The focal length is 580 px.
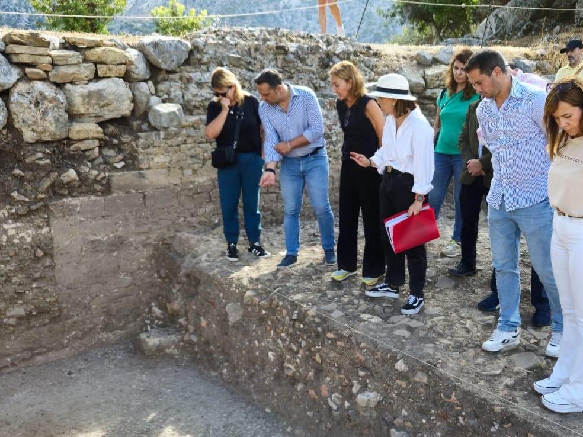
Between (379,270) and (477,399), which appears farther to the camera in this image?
(379,270)

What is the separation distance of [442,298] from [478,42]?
10296 mm

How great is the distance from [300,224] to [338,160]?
1.00 meters

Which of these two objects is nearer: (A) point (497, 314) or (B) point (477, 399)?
(B) point (477, 399)

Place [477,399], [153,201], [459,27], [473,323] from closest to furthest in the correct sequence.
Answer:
[477,399] < [473,323] < [153,201] < [459,27]

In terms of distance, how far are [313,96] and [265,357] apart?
2.16 m

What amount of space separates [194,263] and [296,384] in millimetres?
1748

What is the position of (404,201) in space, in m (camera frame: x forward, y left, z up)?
(4.04, -0.79, 0.12)

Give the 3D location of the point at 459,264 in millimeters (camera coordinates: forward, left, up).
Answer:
(4885, -1405, -384)

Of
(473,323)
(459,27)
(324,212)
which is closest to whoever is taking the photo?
(473,323)

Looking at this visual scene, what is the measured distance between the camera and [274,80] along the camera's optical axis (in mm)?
4636

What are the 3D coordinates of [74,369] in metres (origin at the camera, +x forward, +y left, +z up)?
(5.44, 2.02, -1.41)

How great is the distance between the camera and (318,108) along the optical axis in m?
4.81

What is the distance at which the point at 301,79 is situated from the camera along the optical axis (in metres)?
6.90

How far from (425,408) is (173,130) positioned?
150 inches

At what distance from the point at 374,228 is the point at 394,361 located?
3.92ft

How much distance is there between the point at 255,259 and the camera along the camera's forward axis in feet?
18.0

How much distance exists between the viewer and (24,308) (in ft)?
17.8

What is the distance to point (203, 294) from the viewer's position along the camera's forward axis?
17.7 feet

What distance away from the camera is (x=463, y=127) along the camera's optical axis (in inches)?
177

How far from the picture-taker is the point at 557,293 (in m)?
3.51

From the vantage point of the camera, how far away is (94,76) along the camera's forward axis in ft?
18.5

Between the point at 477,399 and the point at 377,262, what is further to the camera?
the point at 377,262
